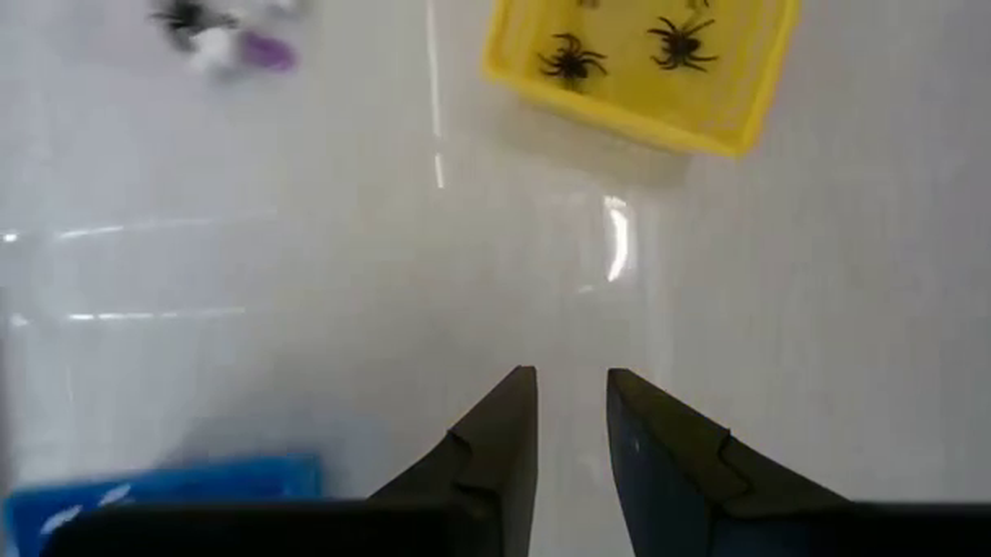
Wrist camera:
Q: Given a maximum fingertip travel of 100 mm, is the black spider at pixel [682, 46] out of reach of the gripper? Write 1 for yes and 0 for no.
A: 1
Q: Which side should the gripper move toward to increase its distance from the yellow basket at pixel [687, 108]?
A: left
